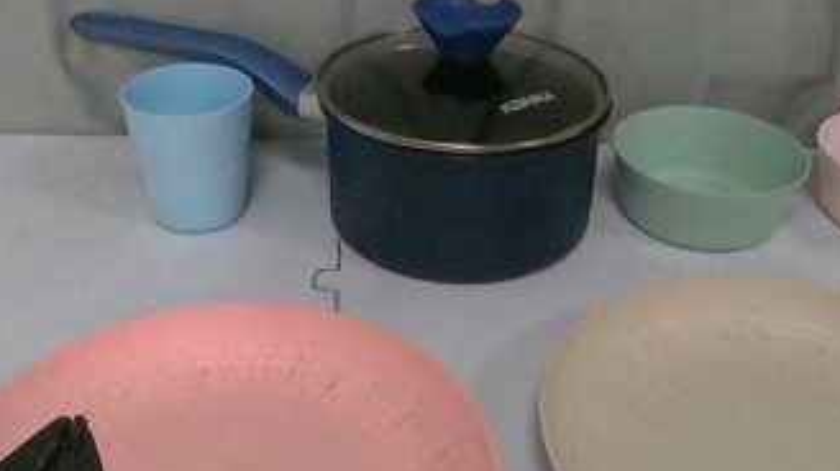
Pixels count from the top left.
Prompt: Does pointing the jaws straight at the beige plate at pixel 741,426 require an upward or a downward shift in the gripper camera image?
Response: Down.

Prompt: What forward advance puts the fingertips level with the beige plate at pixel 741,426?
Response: Approximately 279 millimeters.

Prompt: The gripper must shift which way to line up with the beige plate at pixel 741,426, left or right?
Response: Right.

